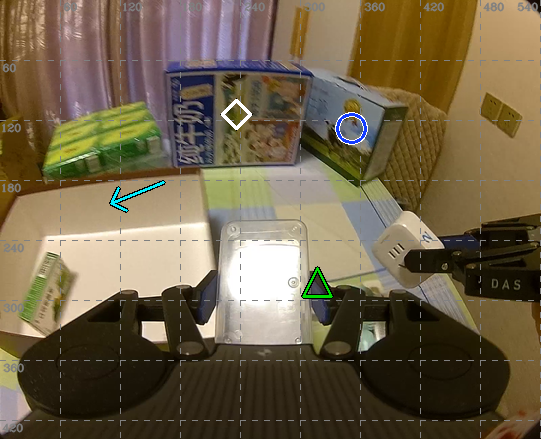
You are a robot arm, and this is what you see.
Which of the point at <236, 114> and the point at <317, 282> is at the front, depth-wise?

point at <317, 282>

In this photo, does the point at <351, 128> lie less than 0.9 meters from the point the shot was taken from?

yes

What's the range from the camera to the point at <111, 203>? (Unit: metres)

0.350

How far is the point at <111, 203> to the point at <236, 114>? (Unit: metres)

0.288

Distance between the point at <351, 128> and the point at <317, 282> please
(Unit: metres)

0.474

